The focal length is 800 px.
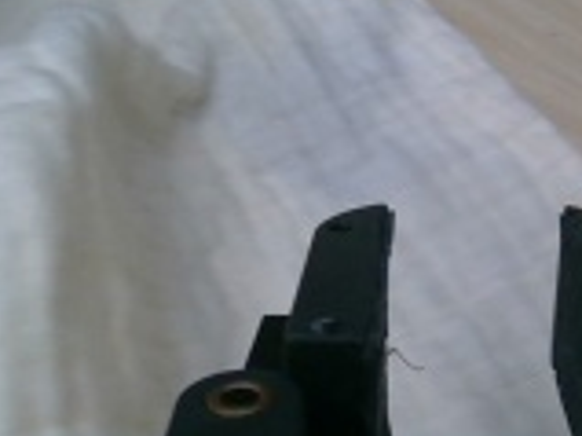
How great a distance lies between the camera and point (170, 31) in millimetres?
249

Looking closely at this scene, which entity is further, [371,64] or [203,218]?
[371,64]

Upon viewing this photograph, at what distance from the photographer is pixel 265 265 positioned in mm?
196

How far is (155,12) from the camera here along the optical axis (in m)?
0.254

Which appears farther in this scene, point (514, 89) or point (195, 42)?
point (195, 42)

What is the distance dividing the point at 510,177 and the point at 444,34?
0.056m

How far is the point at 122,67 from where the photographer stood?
0.725 ft

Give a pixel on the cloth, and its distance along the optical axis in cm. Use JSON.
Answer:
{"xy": [42, 177], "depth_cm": 18.9}

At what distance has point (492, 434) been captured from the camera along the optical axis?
0.166 meters

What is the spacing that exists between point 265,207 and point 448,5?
9.2 cm

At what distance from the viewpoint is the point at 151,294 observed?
0.629 ft

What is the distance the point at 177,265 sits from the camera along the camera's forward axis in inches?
7.82

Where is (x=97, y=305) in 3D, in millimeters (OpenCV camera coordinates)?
(-42, 19, 182)

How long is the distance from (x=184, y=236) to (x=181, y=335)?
0.090 ft

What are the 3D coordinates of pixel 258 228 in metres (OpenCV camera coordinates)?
(-0.008, 0.003, 0.203)

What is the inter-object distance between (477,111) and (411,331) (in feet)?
0.229

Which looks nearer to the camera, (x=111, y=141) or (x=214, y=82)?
(x=111, y=141)

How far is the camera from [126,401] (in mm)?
174
